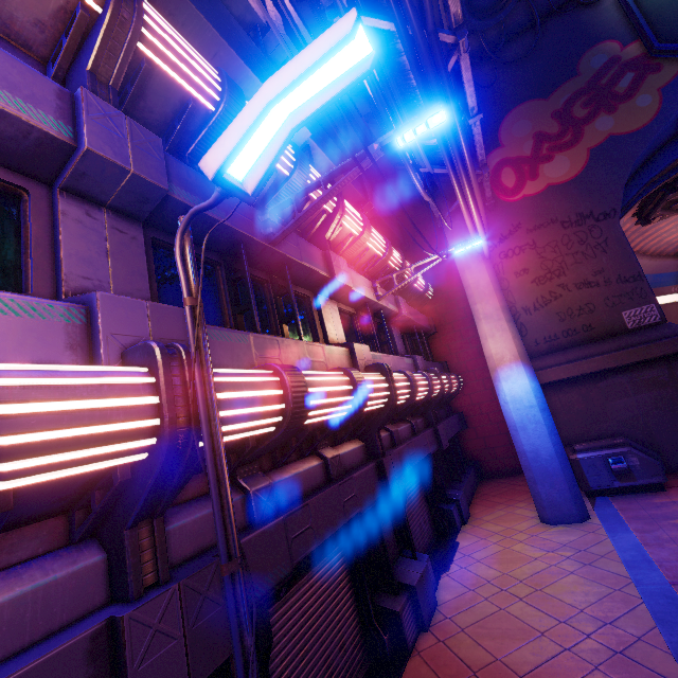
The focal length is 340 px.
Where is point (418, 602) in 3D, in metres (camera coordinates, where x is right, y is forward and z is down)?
(1.45, 6.14, 4.77)

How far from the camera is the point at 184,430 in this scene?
2709mm

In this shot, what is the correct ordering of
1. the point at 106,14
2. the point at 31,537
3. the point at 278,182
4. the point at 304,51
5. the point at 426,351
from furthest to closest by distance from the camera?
the point at 426,351
the point at 278,182
the point at 106,14
the point at 31,537
the point at 304,51

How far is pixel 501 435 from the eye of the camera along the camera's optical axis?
591 inches

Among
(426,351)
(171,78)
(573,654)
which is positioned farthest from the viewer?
(426,351)

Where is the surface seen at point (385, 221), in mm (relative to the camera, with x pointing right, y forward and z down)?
(2035, 14969, -5169)

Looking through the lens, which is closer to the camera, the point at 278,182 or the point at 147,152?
the point at 147,152

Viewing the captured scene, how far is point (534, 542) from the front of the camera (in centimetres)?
827

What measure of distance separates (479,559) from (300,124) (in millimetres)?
9594

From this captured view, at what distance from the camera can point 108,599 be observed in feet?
8.63

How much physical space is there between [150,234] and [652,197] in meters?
24.6

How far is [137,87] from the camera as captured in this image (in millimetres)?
4227

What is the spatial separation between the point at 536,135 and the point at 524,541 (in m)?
14.6

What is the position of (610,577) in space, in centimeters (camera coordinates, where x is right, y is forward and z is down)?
(503, 628, 443)

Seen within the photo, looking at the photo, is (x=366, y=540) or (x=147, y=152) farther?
(x=366, y=540)

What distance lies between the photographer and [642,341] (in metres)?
11.2

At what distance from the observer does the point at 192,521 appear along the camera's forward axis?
3.40 m

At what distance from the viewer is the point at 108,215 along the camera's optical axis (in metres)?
3.83

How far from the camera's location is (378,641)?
18.1 feet

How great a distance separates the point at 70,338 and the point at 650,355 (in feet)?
47.8

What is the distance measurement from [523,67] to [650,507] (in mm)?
16574

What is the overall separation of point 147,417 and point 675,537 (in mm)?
10202

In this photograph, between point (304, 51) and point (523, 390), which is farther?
point (523, 390)
